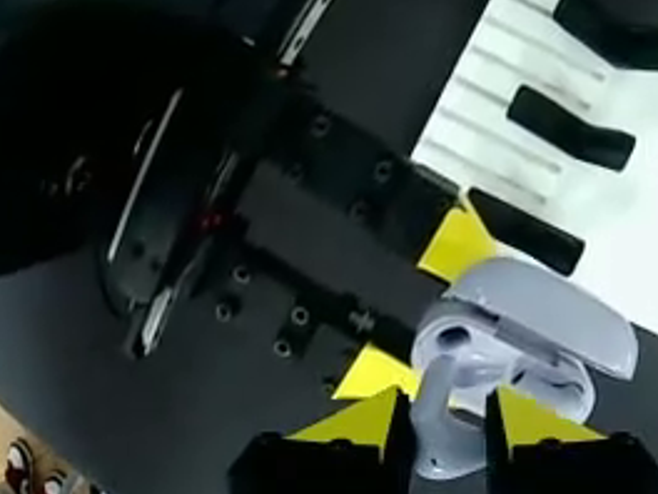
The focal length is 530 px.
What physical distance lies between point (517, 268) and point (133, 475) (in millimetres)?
378

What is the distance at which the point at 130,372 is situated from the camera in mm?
358

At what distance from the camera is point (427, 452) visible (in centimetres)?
9.7

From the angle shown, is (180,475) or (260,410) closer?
(260,410)

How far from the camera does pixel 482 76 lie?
0.889 ft

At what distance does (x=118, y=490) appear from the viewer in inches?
15.10

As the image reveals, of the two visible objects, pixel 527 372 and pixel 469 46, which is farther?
pixel 469 46

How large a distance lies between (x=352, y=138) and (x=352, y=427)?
7.2 centimetres

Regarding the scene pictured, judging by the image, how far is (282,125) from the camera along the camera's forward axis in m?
0.133

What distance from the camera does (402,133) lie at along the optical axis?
293mm

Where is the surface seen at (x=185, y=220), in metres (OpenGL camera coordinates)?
(-0.040, 0.007, -0.142)

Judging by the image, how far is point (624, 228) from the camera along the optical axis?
264 mm

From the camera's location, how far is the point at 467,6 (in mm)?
275

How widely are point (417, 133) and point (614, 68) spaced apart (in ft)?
0.395

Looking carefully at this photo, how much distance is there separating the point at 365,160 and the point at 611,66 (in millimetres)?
207

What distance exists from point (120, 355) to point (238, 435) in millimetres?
101

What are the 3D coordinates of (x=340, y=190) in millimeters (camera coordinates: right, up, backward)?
(3, 14, -134)

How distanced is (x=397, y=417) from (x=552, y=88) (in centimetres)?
23.1

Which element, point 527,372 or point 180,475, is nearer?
point 527,372

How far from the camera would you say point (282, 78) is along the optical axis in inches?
5.21

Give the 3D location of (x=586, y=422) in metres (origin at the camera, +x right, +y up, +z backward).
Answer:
(0.156, -0.115, -0.291)

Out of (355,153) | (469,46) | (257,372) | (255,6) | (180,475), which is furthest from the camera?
(180,475)

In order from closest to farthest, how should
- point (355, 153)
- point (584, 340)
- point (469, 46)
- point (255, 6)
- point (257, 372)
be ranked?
point (584, 340) → point (355, 153) → point (469, 46) → point (255, 6) → point (257, 372)
